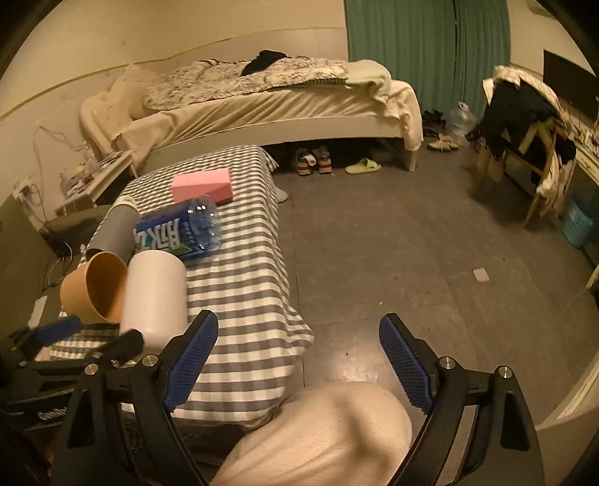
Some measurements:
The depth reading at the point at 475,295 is 72.3 cm.
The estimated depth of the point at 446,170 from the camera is 141.0 cm.
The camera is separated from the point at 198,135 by 113.5 cm.
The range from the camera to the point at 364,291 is 81.4 cm.
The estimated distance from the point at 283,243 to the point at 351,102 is 87.6 cm.
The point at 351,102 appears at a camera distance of 107.2 cm.
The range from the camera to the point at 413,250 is 92.1 cm.
